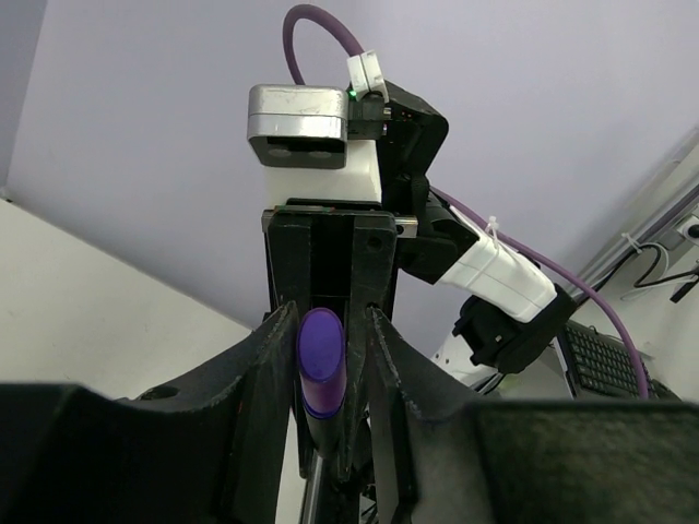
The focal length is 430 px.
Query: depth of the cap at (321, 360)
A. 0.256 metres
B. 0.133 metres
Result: B.
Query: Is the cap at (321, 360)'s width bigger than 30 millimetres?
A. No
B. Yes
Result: A.
